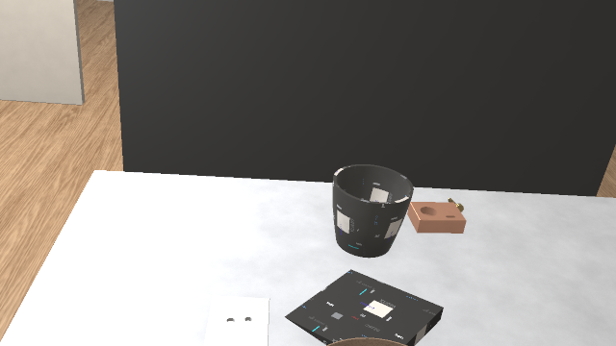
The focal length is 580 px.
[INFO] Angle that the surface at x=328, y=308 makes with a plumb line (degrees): 82
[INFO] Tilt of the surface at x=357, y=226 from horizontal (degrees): 81
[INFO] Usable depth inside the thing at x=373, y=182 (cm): 7.8
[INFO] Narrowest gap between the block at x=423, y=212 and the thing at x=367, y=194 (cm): 3.9
